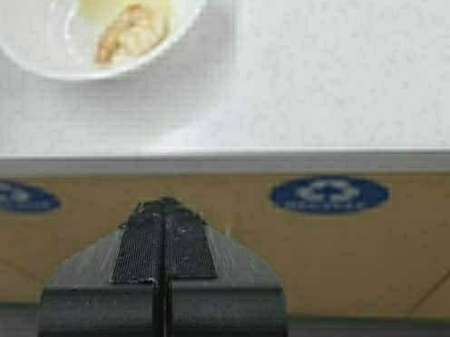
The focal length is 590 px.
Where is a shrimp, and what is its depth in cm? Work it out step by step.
Location: (138, 30)
Edges: (103, 65), (156, 11)
Span in pixels = √((156 − 103)² + (65 − 11)²) = 76 px
Actual span ≈ 5.3 cm
Distance from the camera = focal length × actual span / span in pixels = 590 × 5.3 / 76 = 41.1 cm
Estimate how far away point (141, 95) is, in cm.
39.9
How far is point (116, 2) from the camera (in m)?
0.42
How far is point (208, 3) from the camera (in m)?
0.41
